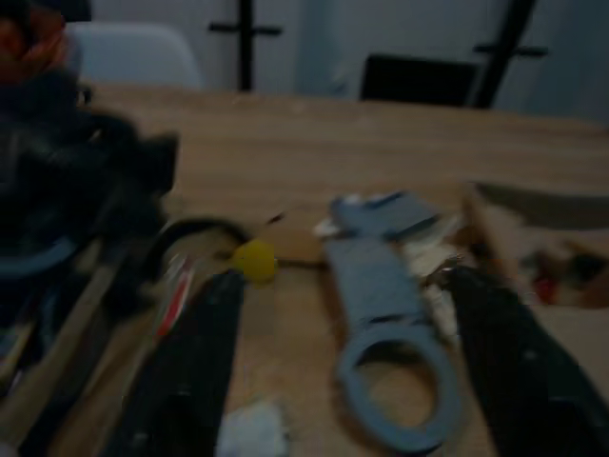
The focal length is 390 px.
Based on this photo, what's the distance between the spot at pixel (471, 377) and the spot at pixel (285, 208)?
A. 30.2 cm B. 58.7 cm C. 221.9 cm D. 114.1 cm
A
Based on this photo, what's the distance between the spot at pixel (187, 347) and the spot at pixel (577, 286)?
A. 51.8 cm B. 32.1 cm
B
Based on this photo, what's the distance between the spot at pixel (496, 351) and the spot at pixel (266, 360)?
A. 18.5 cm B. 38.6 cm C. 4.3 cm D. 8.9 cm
A
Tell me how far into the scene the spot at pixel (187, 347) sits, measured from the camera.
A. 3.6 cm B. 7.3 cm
B
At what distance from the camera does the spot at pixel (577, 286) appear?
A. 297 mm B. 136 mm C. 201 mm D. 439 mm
A
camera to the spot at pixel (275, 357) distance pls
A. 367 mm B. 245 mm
B
